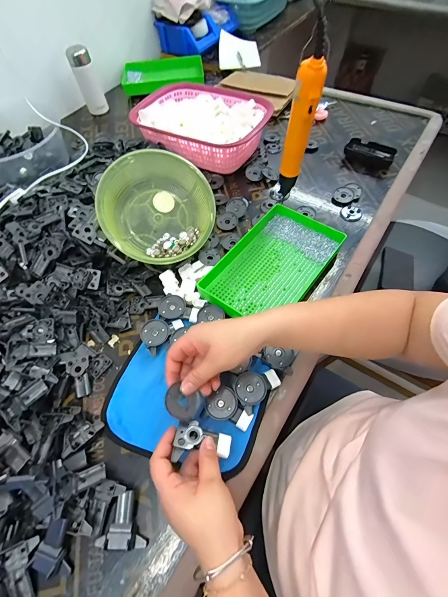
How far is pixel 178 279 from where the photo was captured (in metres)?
0.512

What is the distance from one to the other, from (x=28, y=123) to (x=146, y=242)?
52.1 cm

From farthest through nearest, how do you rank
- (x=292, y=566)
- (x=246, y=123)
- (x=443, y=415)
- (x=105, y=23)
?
(x=105, y=23) > (x=246, y=123) > (x=292, y=566) > (x=443, y=415)

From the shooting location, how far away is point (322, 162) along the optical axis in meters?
0.683

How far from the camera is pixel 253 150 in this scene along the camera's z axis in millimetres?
674

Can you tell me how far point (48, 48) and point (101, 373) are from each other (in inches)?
61.87

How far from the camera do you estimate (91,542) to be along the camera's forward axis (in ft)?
1.079

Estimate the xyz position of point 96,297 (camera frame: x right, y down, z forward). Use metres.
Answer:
(-0.218, -0.002, 0.491)

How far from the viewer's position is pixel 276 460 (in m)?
0.449

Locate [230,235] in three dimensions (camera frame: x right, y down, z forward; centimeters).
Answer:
(1.3, -12.5, 57.0)

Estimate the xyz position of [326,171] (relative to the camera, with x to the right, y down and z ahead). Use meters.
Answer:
(0.236, -0.295, 0.672)

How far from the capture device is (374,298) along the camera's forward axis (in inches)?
13.79

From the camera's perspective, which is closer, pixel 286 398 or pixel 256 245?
pixel 286 398

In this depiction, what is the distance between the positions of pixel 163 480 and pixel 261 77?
3.333ft

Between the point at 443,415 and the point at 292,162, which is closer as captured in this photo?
the point at 443,415

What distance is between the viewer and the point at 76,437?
381 mm

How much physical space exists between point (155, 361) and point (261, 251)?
0.269 metres

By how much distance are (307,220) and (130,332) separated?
374mm

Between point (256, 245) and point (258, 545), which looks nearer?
point (258, 545)

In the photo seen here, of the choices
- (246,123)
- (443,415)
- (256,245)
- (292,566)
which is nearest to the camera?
(443,415)

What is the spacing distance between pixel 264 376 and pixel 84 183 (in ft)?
1.635

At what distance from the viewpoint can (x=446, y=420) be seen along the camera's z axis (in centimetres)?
23.1

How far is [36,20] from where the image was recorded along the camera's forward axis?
119.9cm
